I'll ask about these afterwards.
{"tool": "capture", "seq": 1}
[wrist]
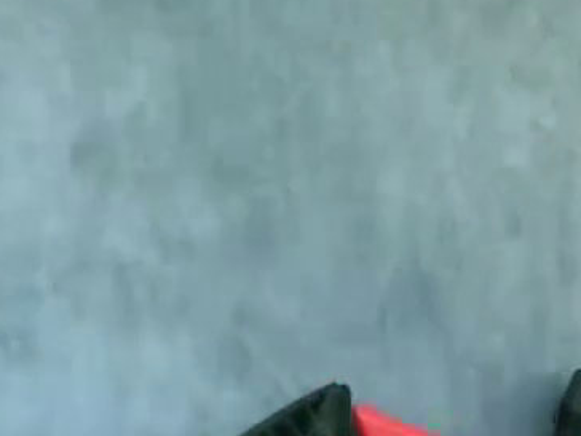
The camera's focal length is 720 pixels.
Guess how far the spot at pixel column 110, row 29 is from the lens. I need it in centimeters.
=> 14.4
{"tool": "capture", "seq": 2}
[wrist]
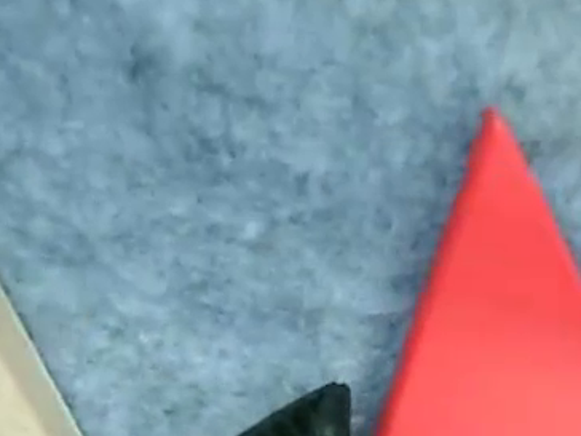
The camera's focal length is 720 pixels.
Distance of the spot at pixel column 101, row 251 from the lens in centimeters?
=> 12.4
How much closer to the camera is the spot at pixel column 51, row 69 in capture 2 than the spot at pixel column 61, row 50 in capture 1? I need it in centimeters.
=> 3.1
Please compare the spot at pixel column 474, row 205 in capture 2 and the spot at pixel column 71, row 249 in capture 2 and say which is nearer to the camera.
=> spot at pixel column 474, row 205 in capture 2
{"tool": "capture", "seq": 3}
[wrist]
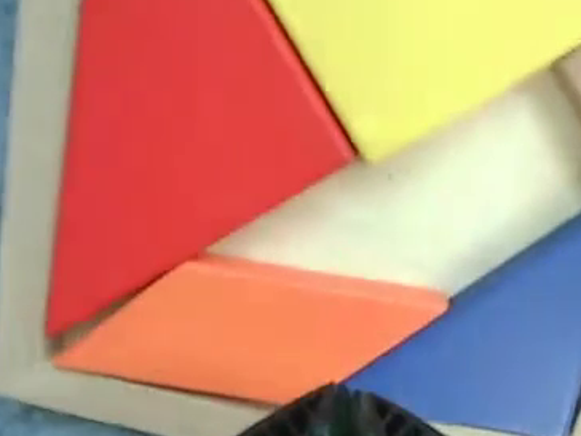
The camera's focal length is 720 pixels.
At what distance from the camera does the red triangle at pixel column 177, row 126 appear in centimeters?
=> 12.7
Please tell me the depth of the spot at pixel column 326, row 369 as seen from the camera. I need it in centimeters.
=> 13.4
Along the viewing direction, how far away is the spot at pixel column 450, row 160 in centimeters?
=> 12.7
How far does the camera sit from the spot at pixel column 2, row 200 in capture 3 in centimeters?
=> 14.6
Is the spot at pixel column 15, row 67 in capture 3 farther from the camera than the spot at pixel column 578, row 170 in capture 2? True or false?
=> True
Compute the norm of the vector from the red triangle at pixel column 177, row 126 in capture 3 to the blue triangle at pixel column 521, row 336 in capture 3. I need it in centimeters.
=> 7.1
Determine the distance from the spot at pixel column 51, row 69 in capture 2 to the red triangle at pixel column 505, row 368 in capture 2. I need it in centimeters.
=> 8.3
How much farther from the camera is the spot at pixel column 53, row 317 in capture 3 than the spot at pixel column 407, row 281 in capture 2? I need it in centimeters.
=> 2.3
